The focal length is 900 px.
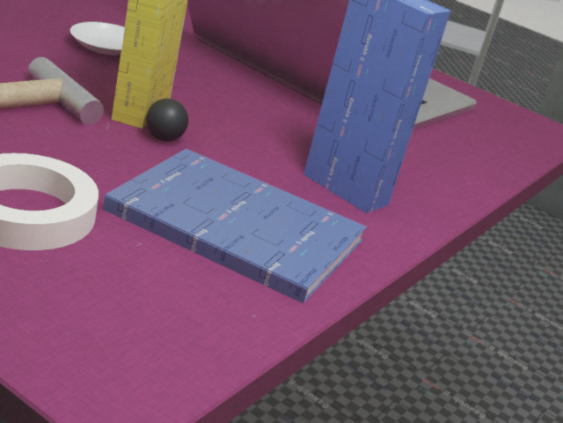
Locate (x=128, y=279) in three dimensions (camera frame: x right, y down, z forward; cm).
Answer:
(-11.7, 5.2, 69.3)

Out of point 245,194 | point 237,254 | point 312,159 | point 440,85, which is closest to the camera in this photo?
point 237,254

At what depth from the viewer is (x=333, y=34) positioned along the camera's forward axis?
0.993 m

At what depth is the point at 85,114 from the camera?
2.954ft

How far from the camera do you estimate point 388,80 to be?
0.823 meters

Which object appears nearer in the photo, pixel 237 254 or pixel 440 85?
pixel 237 254

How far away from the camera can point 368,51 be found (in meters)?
0.831

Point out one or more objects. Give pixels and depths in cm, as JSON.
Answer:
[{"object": "hammer", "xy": [51, 92], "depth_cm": 91.4}, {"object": "book", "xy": [237, 222], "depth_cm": 77.6}, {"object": "box", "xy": [374, 98], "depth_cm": 83.8}, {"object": "bowl", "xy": [99, 37], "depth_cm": 111.8}]

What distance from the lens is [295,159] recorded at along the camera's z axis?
94.8cm

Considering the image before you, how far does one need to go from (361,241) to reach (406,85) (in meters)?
0.145

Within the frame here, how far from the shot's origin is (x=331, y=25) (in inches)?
38.83

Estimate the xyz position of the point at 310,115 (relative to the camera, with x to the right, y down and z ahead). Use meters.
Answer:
(0.035, -0.113, 1.063)

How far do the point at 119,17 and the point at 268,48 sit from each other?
0.238m

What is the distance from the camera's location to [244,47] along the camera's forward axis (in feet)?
3.729

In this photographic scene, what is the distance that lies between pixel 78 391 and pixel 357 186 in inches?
15.24

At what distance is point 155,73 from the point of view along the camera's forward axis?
0.913 meters

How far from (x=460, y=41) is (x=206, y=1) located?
174.3 cm

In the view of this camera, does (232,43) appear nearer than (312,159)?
No
